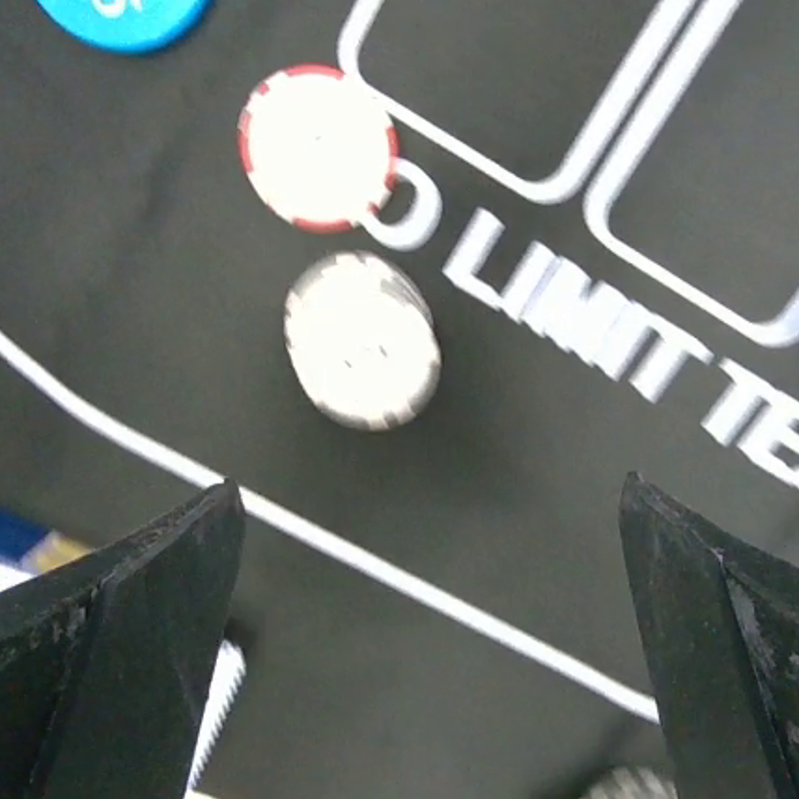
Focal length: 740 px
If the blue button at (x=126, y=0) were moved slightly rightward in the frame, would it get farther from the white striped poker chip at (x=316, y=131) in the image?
No.
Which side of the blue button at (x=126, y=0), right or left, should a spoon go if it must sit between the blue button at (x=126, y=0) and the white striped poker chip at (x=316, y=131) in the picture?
Right.
